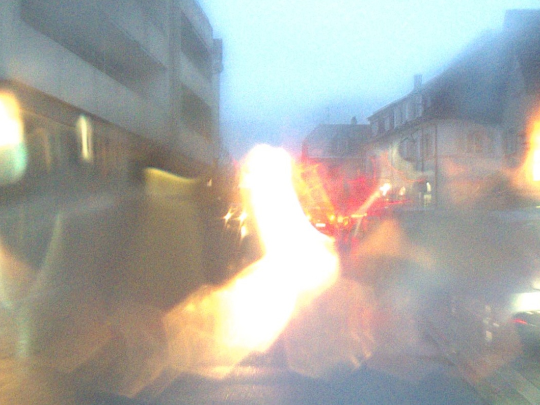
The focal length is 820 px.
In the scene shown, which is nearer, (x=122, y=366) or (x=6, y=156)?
(x=122, y=366)

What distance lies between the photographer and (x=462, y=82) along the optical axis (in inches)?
2295

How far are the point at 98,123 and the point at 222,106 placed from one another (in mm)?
27853

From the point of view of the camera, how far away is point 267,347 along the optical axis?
9.22 m

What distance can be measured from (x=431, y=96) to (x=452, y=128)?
3.59 metres

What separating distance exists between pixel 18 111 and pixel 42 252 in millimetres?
4484

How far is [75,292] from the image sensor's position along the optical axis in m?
16.8

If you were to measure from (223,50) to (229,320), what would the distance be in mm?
42266

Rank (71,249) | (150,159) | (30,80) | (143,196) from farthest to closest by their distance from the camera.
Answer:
1. (143,196)
2. (150,159)
3. (71,249)
4. (30,80)

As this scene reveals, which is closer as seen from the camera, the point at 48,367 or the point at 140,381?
the point at 140,381

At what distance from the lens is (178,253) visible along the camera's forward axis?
2759 centimetres

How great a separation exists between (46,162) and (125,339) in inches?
601

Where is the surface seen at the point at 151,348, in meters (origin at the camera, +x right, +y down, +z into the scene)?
(-1.26, 1.49, 8.93)

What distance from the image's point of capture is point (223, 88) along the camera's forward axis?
170 feet

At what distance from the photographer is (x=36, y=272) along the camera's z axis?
1902 cm

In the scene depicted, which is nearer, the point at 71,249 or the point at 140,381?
the point at 140,381

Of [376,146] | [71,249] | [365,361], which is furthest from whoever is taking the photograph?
[376,146]

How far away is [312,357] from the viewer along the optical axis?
8.49 metres

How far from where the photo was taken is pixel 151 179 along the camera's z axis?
33837 millimetres

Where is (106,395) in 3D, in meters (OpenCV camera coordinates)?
(-1.34, 1.50, 6.86)

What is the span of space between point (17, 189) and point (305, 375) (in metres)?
16.7

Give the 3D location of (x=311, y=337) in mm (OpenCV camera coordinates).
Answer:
(497, 1540, 9817)

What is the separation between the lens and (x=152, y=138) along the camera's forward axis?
3082 cm
